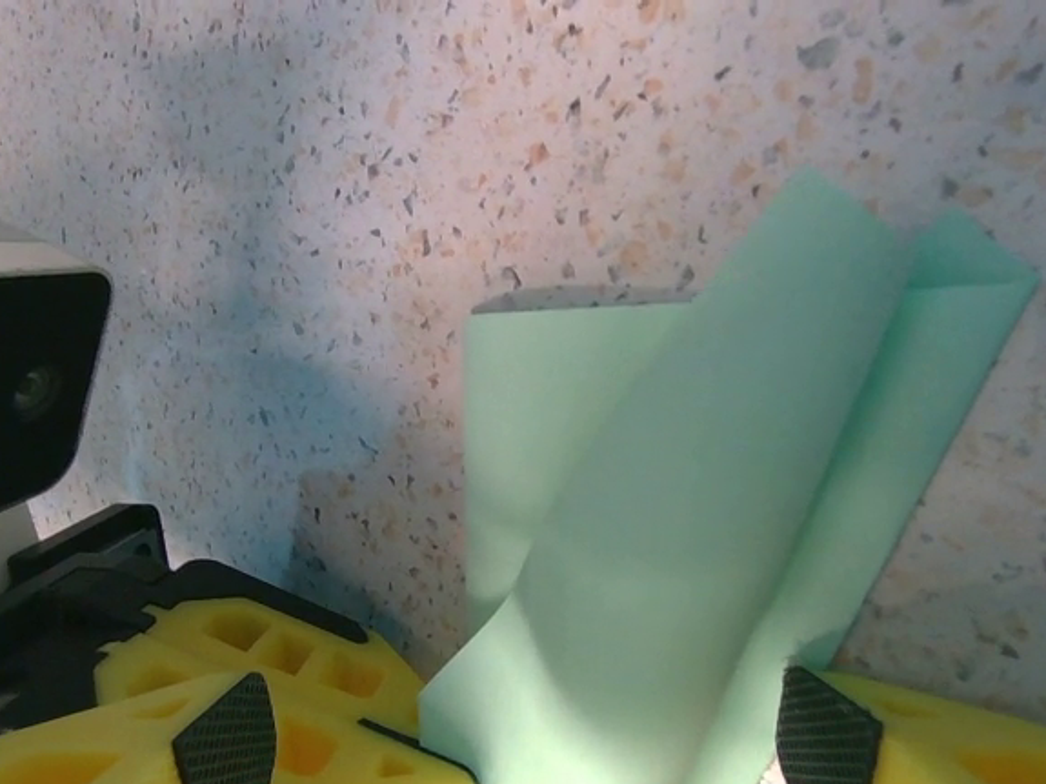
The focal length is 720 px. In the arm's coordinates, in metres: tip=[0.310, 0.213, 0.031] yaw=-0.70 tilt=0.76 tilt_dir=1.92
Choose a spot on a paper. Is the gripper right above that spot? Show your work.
Paper: pixel (650, 446)
Where the gripper would land: (580, 677)
Gap right in the image ≈ 0.009 m
Gap up in the image ≈ 0.034 m
Image right, in the arm's axes = (cos(yaw), sin(yaw)) = (cos(-0.70), sin(-0.70)) = (0.765, -0.644)
Image up, in the arm's axes = (-sin(yaw), cos(yaw)) = (0.644, 0.765)
Move = gap right × image right + gap up × image up = 0.009 × (0.765, -0.644) + 0.034 × (0.644, 0.765) = (0.029, 0.020) m
New position = tip + move = (0.310, 0.213) + (0.029, 0.020) = (0.339, 0.233) m
Length of the move = √(0.029² + 0.020²) = 0.035 m
Lined up (within 0.02 m)? 0.035 ≥ 0.02, so no
